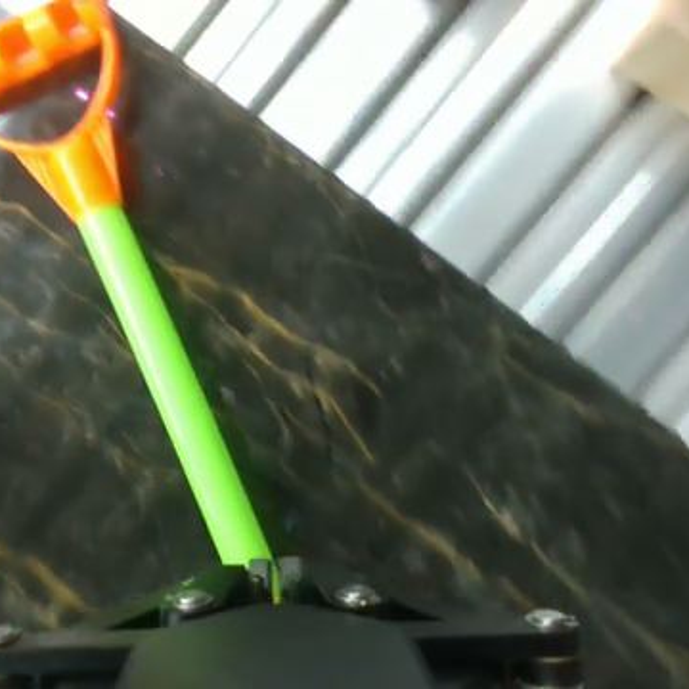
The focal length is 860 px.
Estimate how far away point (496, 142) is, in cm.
36.4
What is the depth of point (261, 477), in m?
0.37
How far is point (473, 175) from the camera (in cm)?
36.5
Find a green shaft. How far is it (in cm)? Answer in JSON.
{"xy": [106, 232], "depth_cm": 35.3}
